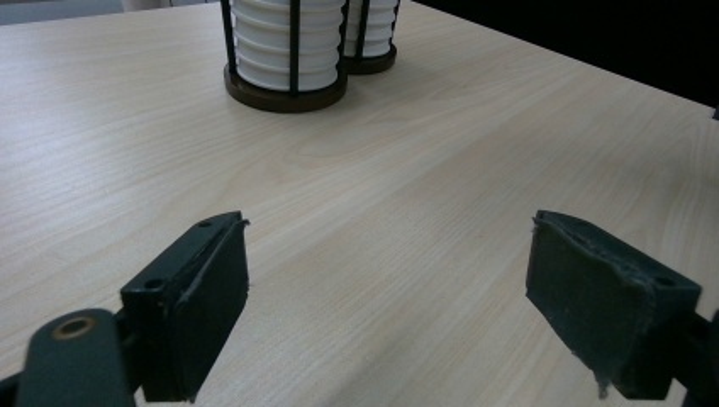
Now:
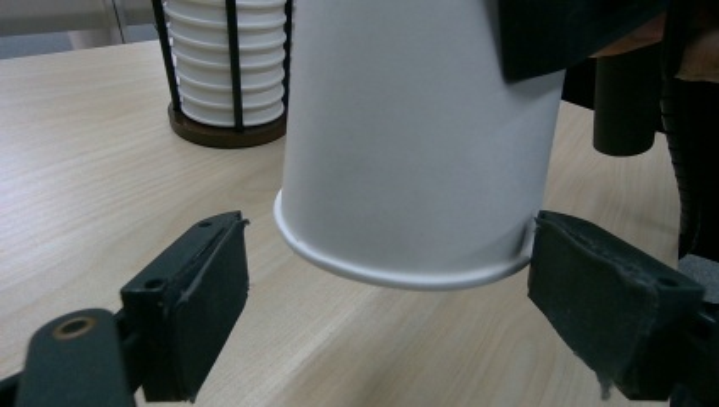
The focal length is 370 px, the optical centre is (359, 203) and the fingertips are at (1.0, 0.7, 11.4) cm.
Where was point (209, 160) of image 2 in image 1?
[264, 123]
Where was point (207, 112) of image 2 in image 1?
[263, 75]
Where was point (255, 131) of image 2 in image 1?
[309, 96]
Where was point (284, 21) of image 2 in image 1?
out of view
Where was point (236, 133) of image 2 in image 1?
[290, 97]
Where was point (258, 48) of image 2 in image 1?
[317, 11]
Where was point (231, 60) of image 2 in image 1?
[291, 22]
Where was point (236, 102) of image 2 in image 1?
[292, 66]
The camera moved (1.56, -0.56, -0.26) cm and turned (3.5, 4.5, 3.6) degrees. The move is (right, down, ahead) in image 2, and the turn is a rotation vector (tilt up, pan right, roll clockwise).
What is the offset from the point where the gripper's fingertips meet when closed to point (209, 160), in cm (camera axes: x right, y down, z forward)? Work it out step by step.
In image 1: (264, 123)
Lens distortion: small
Without the rotation = (264, 123) rotated by (-3.5, -4.5, -3.6) degrees = (229, 152)
Disparity in x = 229 - 209 = 20 px
Pixels from centre = 229 - 359 = -130 px
Depth = (focal length · move right - pixels from centre · move ahead) / disparity = (370 · 1.56 - (-130) · (-0.26)) / 20 = (577.2 - 33.8) / 20 = 543.4 / 20 = 27.2 cm
Right of the camera = (x - centre x) · depth / focal length = (209 - 359) · 27.2 / 370 = -11.0 cm
Down from the camera = (y - centre y) · depth / focal length = (160 - 203) · 27.2 / 370 = -3.2 cm
Offset = (right, down, depth) - fingertips = (-11.0, -3.2, 27.2) - (1.0, 0.7, 11.4) = (-12.0, -3.9, 15.8) cm
Between the fingers? no
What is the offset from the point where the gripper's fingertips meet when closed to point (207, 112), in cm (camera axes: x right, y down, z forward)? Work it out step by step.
In image 1: (263, 75)
Lens distortion: small
Without the rotation = (263, 75) rotated by (-3.5, -4.5, -3.6) degrees = (226, 104)
Disparity in x = 226 - 207 = 19 px
Pixels from centre = 226 - 359 = -133 px
Depth = (focal length · move right - pixels from centre · move ahead) / disparity = (370 · 1.56 - (-133) · (-0.26)) / 19 = (577.2 - 34.58) / 19 = 542.62 / 19 = 28.6 cm
Right of the camera = (x - centre x) · depth / focal length = (207 - 359) · 28.6 / 370 = -11.7 cm
Down from the camera = (y - centre y) · depth / focal length = (112 - 203) · 28.6 / 370 = -7.0 cm
Offset = (right, down, depth) - fingertips = (-11.7, -7.0, 28.6) - (1.0, 0.7, 11.4) = (-12.7, -7.7, 17.2) cm
Between the fingers? no
